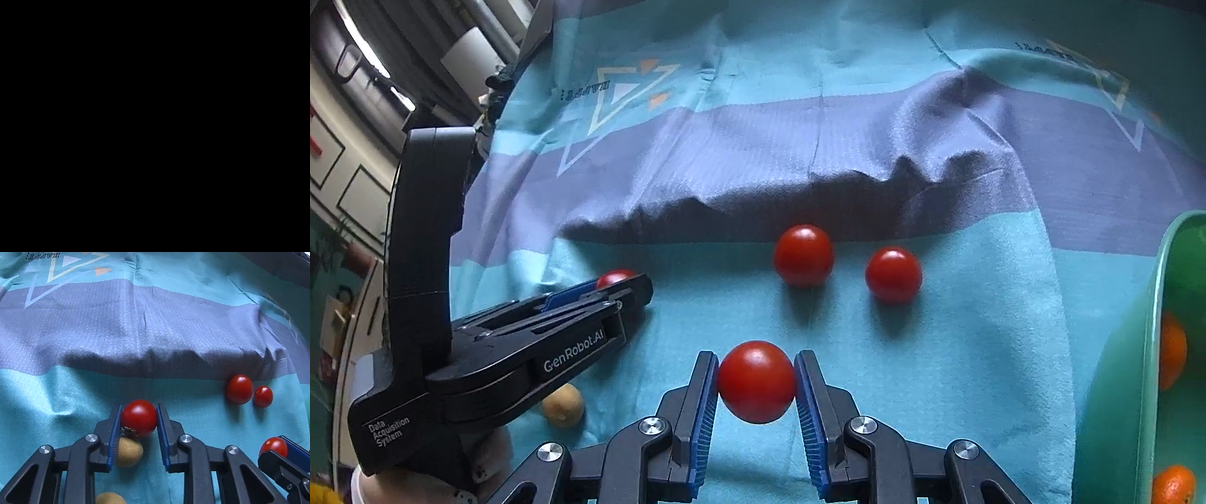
the point at x=167, y=387 compared to the stemmed tomato located at x=138, y=417, nearer: The stemmed tomato located at x=138, y=417.
the point at x=61, y=277 z distance from camera: 18.3 centimeters.
the yellow fruit located at x=128, y=452 distance to camera: 9.9 centimeters.
farther one between the soft blue cloth located at x=114, y=330 and the point at x=178, y=446: The soft blue cloth located at x=114, y=330.
the soft blue cloth located at x=114, y=330–the point at x=178, y=446 distance: 11.8 centimeters.
camera range to the point at x=50, y=346: 12.2 centimeters.
farthest of the point at x=179, y=379 and the point at x=44, y=396: The point at x=179, y=379.
